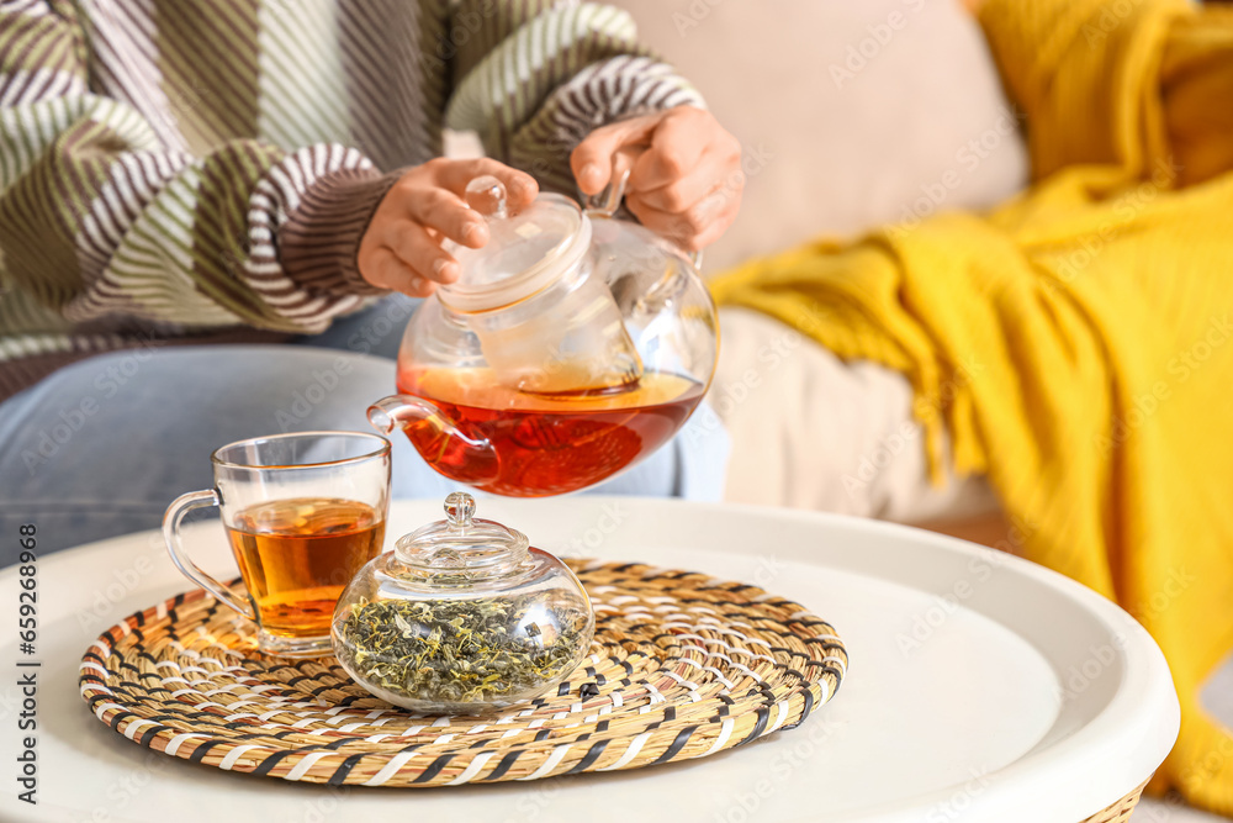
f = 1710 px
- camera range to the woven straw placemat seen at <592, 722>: 27.6 in
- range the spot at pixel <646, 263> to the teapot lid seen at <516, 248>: 2.9 in
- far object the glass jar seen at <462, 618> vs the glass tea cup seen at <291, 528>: the glass tea cup
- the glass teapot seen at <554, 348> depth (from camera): 30.2 in
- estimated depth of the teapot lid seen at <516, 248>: 30.9 in
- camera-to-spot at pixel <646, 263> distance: 32.5 in
